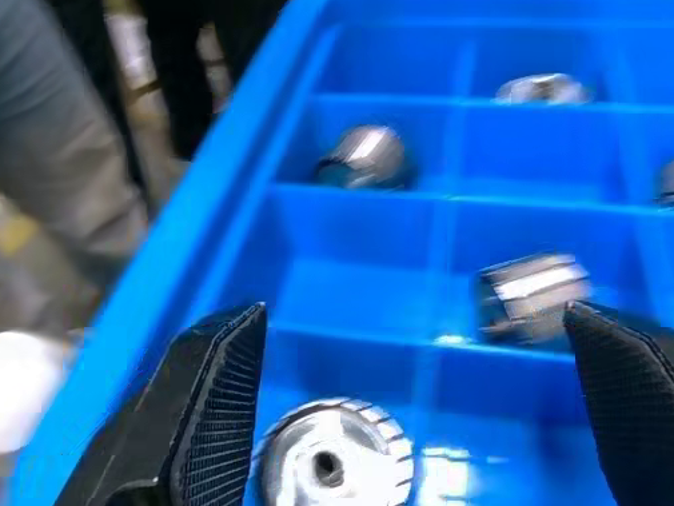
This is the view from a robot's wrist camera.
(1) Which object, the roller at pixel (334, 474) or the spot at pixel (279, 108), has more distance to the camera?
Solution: The spot at pixel (279, 108).
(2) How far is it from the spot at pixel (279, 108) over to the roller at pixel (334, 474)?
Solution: 11.1 cm.
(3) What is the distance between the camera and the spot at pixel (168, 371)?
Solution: 7.3 cm.
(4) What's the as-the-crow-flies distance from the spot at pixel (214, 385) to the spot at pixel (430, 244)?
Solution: 9.7 cm.
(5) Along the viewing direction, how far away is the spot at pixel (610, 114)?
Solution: 16.0 cm.
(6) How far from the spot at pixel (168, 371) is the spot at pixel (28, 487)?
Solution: 4.1 cm.
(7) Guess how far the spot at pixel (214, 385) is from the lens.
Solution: 7.2 cm.
